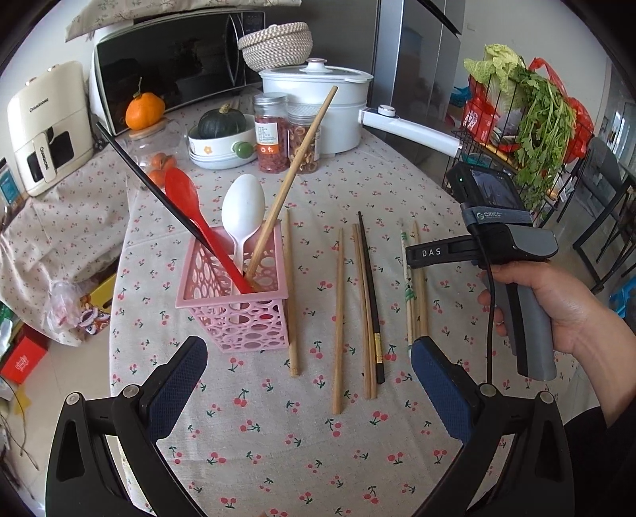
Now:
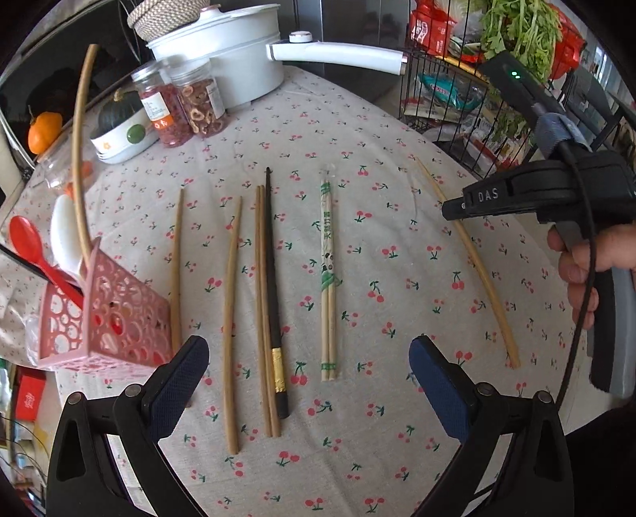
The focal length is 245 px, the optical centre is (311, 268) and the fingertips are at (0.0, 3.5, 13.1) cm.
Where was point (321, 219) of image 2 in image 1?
[403, 255]
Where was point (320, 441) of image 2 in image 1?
[403, 403]
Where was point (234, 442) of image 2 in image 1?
[338, 404]
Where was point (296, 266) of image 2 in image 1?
[387, 283]
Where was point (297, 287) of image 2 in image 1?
[388, 297]
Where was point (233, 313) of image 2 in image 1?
[343, 308]
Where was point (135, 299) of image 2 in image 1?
[265, 280]
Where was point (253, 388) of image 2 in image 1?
[357, 361]
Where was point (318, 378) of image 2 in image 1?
[404, 356]
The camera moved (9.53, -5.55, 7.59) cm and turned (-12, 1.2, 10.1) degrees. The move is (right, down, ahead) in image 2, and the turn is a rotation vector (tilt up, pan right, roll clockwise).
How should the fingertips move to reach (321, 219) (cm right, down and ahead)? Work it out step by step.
Match in image 1: (403, 255)
Lens distortion: too large to triangulate
Estimated depth ≈ 22.6 cm
Right of the camera = (x - centre x) · depth / focal length = (321 - 311) · 22.6 / 245 = 0.9 cm
Down from the camera = (y - centre y) · depth / focal length = (219 - 268) · 22.6 / 245 = -4.5 cm
From the fingertips = (right, down, depth) - fingertips = (0.9, -4.5, 22.6) - (0.0, 3.5, 13.1) = (0.9, -8.0, 9.5) cm
Would the fingertips close on that exact spot? no
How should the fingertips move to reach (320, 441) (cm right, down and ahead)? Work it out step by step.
Match in image 1: (403, 403)
Lens distortion: too large to triangulate
Estimated depth ≈ 14.3 cm
Right of the camera ≈ 0.7 cm
Down from the camera ≈ 12.4 cm
From the fingertips = (right, down, depth) - fingertips = (0.7, 12.4, 14.3) - (0.0, 3.5, 13.1) = (0.7, 8.9, 1.2) cm
Would the fingertips close on that exact spot? no
